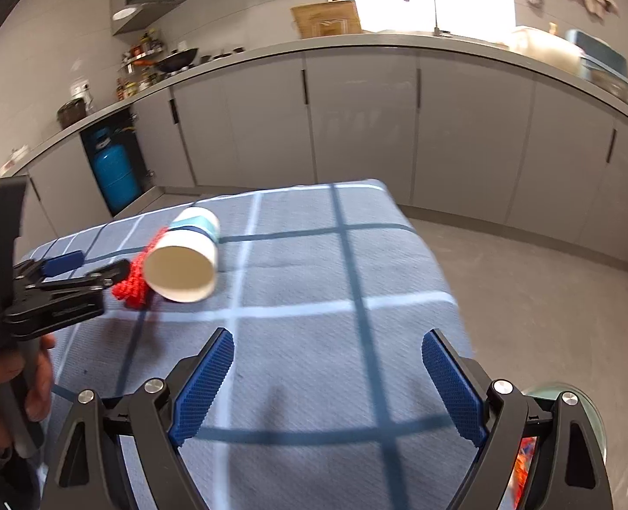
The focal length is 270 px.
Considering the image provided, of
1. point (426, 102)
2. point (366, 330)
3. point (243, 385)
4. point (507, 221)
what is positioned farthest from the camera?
point (507, 221)

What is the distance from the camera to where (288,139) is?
1091 millimetres

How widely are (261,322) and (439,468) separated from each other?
0.17 m

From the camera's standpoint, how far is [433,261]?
0.25m

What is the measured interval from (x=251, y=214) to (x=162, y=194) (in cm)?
177.9

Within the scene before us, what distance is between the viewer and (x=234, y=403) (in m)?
0.16

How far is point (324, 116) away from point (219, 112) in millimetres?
546

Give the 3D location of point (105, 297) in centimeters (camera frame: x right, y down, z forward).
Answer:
(-24.8, 4.8, 24.4)

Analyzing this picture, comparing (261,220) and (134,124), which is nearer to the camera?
(261,220)

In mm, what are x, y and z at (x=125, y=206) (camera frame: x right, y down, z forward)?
(-1324, -342, 1528)

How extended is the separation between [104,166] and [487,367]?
219.1 centimetres

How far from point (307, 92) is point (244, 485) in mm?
1117

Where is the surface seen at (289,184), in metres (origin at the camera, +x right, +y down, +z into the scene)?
(-0.118, -0.336, 1.249)

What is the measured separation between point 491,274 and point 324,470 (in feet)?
3.16

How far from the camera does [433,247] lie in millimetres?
974

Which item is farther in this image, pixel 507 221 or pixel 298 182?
pixel 298 182

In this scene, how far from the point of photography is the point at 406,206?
1.08 metres

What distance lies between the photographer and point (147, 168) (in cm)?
159.3

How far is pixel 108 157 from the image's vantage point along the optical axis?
1.30m

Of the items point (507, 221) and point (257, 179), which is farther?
point (257, 179)

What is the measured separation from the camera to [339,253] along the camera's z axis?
0.856ft

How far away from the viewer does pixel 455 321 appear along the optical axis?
0.19 m

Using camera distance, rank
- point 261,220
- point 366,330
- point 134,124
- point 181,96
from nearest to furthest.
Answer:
point 366,330, point 261,220, point 181,96, point 134,124
